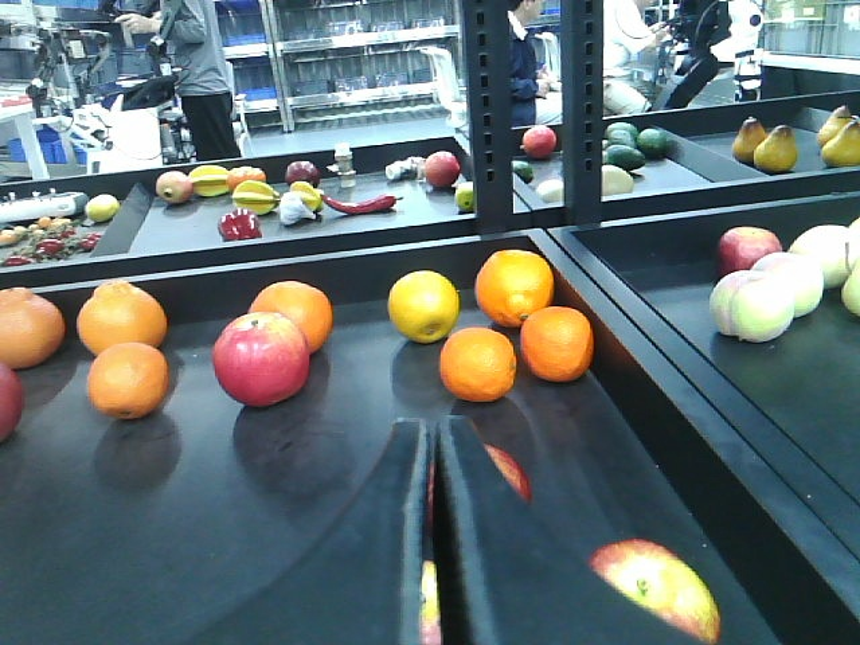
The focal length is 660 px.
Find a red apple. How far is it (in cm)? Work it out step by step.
Location: (261, 355)
Edges: (215, 374), (306, 343)
Size in pixels = sqrt((306 - 215)^2 + (374 - 343)^2) = 96 px
Real size ≈ 9.2 cm
Depth = focal length * real size / size in pixels = 660 * 9.2 / 96 = 63.2 cm
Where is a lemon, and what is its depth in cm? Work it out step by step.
Location: (422, 298)
Edges: (399, 330), (448, 281)
Size in pixels = sqrt((448 - 399)^2 + (330 - 281)^2) = 69 px
Real size ≈ 8.1 cm
Depth = focal length * real size / size in pixels = 660 * 8.1 / 69 = 77.5 cm
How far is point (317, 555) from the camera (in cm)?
7.5
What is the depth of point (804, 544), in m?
0.37
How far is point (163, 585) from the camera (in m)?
0.48
